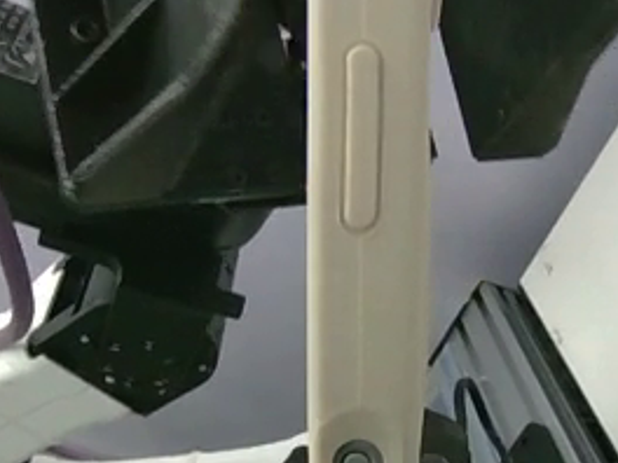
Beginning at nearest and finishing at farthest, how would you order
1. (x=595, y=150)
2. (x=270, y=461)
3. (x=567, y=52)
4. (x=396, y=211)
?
(x=396, y=211), (x=567, y=52), (x=270, y=461), (x=595, y=150)

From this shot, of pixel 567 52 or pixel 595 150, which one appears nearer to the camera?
pixel 567 52

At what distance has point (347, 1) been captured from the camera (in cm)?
9.3

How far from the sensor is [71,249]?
343 millimetres

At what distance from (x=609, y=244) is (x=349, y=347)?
0.552m

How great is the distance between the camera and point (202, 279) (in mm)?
348

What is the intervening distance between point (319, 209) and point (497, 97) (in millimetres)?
142

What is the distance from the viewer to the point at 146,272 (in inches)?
13.50

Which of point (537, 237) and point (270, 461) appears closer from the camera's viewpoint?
point (270, 461)

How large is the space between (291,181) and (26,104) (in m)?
0.110

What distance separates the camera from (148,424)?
0.812 m

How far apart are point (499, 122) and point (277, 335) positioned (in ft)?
1.871

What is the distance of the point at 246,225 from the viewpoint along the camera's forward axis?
0.338m

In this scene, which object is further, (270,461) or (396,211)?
(270,461)

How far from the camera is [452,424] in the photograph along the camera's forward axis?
487 mm

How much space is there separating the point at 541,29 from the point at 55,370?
257mm

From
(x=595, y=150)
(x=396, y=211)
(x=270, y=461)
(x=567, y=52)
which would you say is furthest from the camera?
(x=595, y=150)

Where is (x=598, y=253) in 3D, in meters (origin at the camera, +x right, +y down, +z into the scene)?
(0.198, 0.015, 0.621)

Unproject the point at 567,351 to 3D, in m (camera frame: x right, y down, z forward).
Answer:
(0.174, 0.081, 0.605)

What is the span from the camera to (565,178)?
2.414 ft

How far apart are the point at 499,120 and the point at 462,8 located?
1.19 inches

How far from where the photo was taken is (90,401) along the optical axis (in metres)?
0.395

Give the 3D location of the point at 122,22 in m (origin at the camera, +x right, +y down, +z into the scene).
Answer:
(-0.038, -0.043, 0.203)
